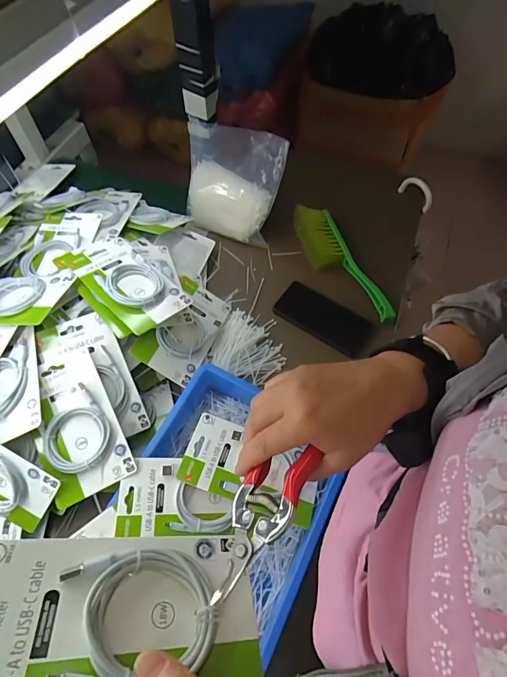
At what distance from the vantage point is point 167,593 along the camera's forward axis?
0.256 m

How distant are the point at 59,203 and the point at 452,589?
0.765m

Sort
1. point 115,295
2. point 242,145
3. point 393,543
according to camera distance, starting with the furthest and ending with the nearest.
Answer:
1. point 242,145
2. point 115,295
3. point 393,543

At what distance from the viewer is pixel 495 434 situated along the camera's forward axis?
0.209 meters

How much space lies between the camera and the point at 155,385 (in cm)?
60.0

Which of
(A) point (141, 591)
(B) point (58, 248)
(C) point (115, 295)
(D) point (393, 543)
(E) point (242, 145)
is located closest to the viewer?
(A) point (141, 591)

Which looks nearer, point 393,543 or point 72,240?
point 393,543

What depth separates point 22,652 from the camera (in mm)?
213

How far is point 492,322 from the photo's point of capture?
1.065 feet

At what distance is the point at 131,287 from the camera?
555mm

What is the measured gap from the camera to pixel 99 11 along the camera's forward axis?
1.790ft

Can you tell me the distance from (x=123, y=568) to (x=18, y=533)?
1.051 feet

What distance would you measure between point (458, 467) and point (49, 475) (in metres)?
0.428

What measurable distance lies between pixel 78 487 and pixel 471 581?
1.405 feet

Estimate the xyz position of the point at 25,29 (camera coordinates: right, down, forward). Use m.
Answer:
(-0.244, -0.331, 0.406)

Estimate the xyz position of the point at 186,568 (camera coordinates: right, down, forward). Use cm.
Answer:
(-4.7, 15.9, 26.2)

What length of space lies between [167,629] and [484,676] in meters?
0.177

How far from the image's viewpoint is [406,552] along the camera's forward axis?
27.6 cm

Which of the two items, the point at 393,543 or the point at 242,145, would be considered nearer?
the point at 393,543

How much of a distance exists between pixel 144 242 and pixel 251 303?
22.0 centimetres

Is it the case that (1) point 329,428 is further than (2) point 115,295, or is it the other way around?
(2) point 115,295

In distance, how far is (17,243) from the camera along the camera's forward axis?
67.8 centimetres

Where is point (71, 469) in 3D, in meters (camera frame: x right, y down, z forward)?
(-0.221, 0.159, 0.461)
